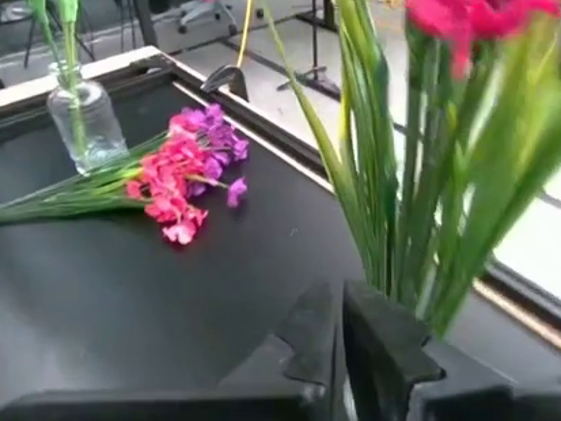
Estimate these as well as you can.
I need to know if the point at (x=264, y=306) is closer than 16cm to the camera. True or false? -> False
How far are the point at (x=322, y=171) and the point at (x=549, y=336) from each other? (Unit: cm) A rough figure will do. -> 28cm
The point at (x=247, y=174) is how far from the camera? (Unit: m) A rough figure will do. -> 0.53m
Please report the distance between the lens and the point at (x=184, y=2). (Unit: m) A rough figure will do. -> 3.59m
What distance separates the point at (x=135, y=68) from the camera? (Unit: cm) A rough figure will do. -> 75cm
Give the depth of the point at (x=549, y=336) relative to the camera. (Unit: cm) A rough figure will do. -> 33cm
